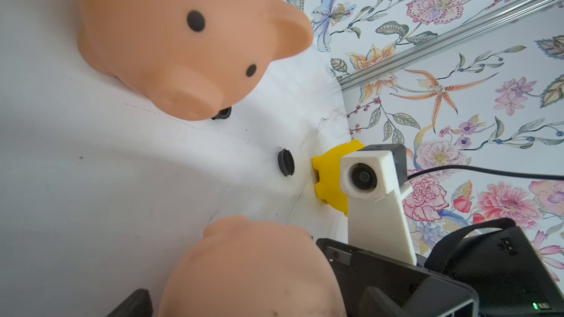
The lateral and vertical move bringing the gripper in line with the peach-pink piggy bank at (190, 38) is 1.1 in to the left and 3.7 in up.
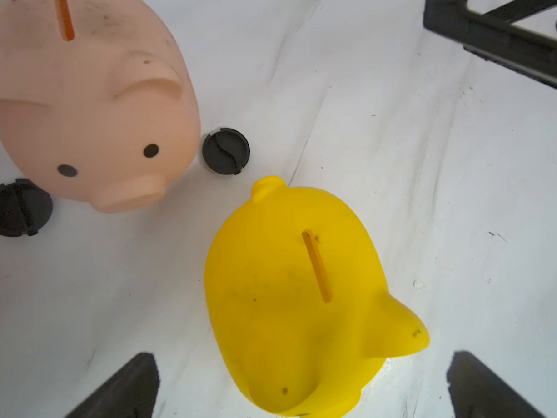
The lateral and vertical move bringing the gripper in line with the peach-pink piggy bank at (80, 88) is 3.8 in to the left and 2.7 in up.
